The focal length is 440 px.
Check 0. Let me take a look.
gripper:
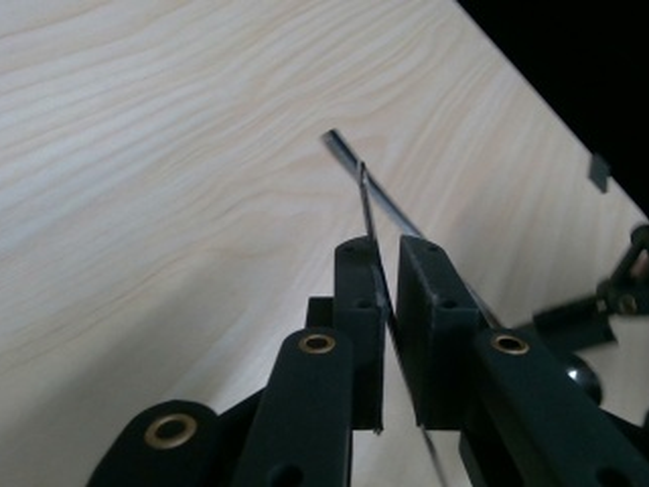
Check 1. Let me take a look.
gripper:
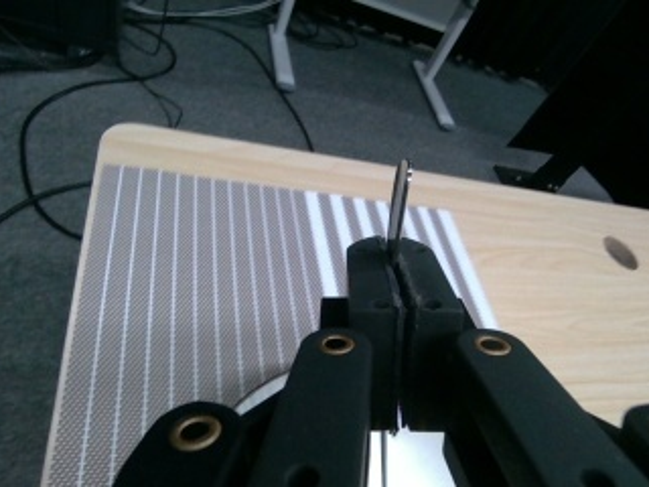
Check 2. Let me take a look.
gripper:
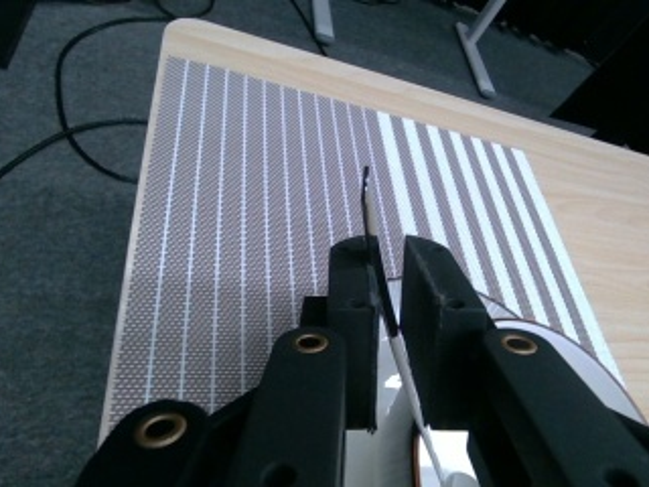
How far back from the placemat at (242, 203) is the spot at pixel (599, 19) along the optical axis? 2.05 m.
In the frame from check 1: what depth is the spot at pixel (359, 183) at 0.41 m.
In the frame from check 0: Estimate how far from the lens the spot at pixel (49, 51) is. 0.16 m.
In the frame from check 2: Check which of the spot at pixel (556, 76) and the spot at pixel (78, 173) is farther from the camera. The spot at pixel (556, 76).
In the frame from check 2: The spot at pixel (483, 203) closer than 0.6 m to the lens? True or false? True.
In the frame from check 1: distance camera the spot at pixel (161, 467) 0.05 m.
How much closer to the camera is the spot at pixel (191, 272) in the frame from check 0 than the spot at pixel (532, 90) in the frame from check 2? 1.91 m.
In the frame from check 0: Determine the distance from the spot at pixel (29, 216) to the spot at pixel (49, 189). 0.01 m.
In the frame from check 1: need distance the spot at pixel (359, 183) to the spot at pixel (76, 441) 0.29 m.
